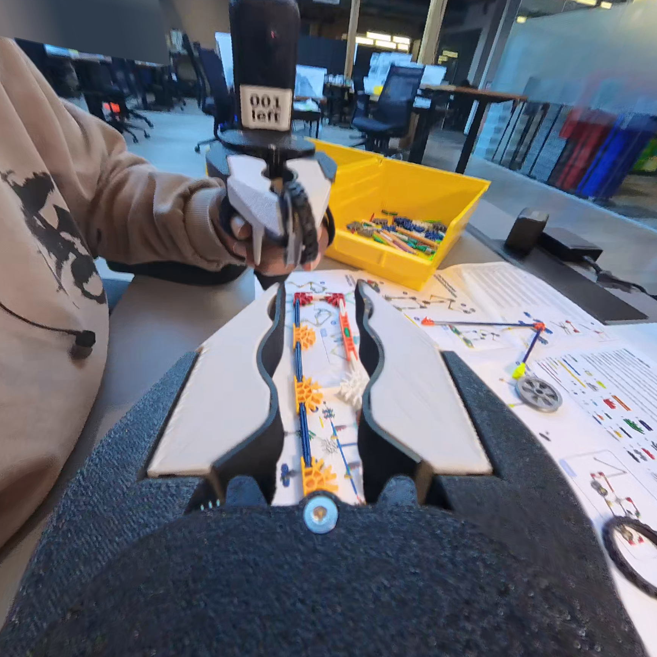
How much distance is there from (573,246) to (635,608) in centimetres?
54.6

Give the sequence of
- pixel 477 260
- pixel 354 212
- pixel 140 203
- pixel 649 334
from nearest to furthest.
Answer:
pixel 140 203, pixel 649 334, pixel 477 260, pixel 354 212

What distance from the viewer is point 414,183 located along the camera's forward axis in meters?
0.598

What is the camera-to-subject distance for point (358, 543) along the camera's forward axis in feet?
0.163

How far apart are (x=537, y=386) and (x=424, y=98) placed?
4.335m

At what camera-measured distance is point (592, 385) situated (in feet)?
1.041

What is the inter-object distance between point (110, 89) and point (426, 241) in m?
4.657

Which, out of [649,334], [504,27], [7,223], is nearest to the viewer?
[7,223]

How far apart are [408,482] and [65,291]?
0.300 metres

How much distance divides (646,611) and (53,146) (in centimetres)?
55.7

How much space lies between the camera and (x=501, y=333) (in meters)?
0.368

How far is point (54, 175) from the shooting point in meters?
0.286

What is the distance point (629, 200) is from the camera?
388.5cm

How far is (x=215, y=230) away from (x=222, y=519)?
30.3 centimetres

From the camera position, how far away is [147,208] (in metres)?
0.327

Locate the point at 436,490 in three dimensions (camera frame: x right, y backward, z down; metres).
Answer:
(0.022, -0.064, 0.033)

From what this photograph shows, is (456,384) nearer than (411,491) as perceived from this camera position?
No

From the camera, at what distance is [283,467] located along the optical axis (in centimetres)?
22.2

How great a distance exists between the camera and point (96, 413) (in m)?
0.237

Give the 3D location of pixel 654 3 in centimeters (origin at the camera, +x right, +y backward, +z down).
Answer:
(329.4, -299.5, -329.7)

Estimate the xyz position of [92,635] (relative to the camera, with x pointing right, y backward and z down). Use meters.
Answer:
(-0.030, -0.041, 0.039)

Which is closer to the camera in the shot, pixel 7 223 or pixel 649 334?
pixel 7 223
